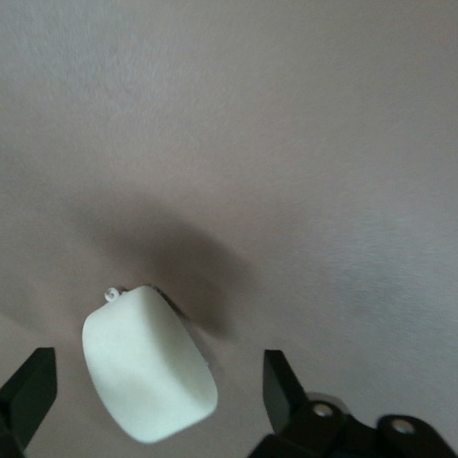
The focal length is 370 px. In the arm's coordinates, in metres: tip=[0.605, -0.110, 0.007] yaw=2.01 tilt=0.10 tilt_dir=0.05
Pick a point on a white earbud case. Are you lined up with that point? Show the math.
White earbud case: pixel (148, 376)
Where the gripper would land: (159, 372)
Error right in the image: about -0.002 m
Error up in the image: about 0.010 m
Image right, in the arm's axes = (cos(yaw), sin(yaw)) = (cos(2.01), sin(2.01)) = (-0.425, 0.905)
Image up, in the arm's axes = (-sin(yaw), cos(yaw)) = (-0.905, -0.425)
Move = error right * image right + error up * image up = -0.002 * (-0.425, 0.905) + 0.010 * (-0.905, -0.425) = (-0.008, -0.006) m
New position = tip + move = (0.605, -0.110) + (-0.008, -0.006) = (0.597, -0.116) m
Distance to move = sqrt((-0.008)^2 + (-0.006)^2) = 0.010 m
Lined up (within 0.02 m)? 0.010 < 0.02, so yes
